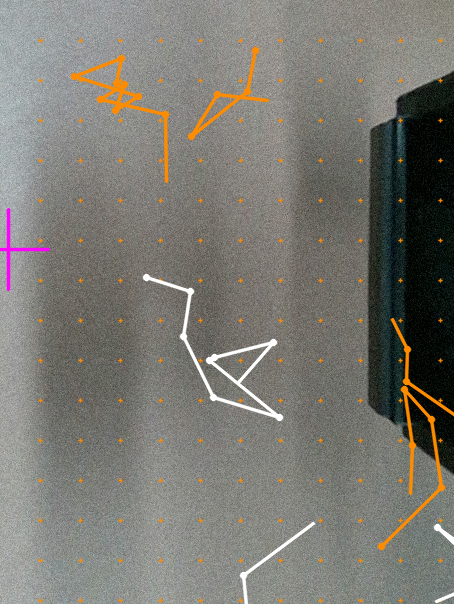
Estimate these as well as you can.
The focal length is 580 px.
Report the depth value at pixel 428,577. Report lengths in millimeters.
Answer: Pixel 428,577 sits about 242 millimetres away.
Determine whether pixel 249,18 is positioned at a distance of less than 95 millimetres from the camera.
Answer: nope
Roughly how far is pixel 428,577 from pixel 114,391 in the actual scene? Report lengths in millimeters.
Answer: Straight line: 147 millimetres.
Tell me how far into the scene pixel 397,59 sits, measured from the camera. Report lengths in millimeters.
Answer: I'd say 209 millimetres.
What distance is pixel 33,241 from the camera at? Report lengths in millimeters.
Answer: 177 millimetres, roughly.
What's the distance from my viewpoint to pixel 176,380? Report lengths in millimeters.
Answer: 198 millimetres, roughly.
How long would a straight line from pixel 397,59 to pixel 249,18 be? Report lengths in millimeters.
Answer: Roughly 60 millimetres.
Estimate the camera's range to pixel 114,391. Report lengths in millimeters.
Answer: Roughly 192 millimetres from the viewpoint.
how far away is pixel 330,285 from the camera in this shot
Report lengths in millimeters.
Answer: The depth is 212 millimetres.
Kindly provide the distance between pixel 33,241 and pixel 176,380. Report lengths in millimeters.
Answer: approx 65 millimetres
